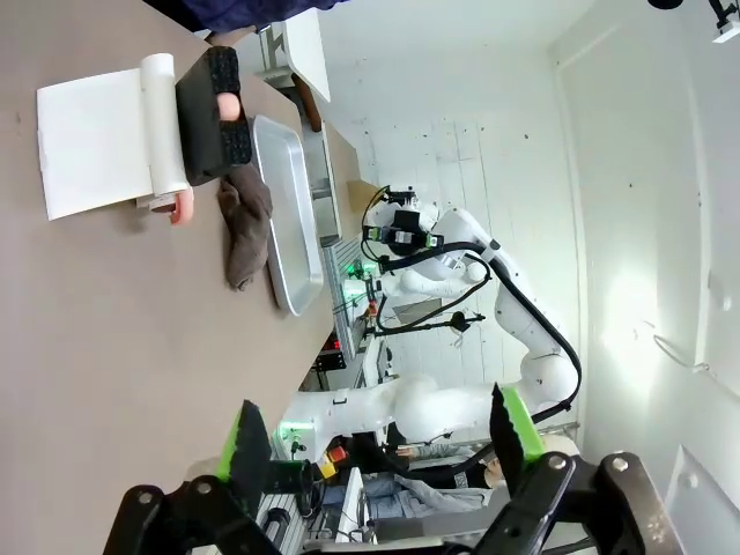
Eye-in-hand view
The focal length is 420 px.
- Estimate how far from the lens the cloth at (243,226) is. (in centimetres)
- 55cm
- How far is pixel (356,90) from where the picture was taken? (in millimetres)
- 3611mm
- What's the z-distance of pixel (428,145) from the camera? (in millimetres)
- 3652mm
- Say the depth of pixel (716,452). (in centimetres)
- 175cm
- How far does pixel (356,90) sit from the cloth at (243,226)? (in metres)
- 3.58m
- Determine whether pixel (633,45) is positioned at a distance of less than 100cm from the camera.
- No
